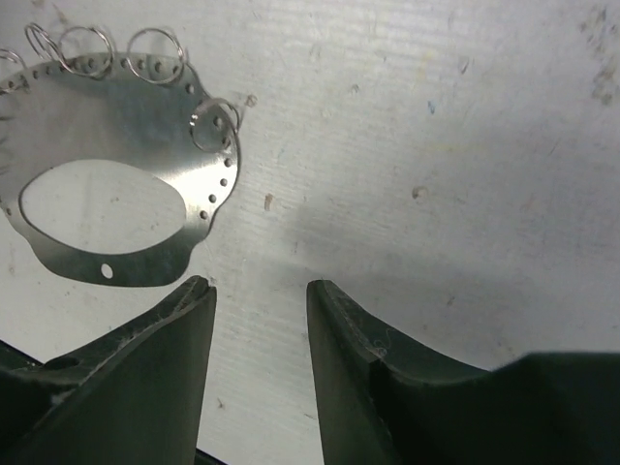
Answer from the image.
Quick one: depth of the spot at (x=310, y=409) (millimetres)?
Approx. 205 mm
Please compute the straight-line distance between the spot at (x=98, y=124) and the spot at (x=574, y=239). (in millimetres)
Approx. 209 mm
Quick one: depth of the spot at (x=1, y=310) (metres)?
Approx. 0.259 m
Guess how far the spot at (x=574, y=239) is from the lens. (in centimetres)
Approx. 15.4 cm
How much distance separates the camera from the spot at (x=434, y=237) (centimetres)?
Approx. 16.7 cm
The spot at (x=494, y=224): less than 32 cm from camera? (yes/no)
Yes
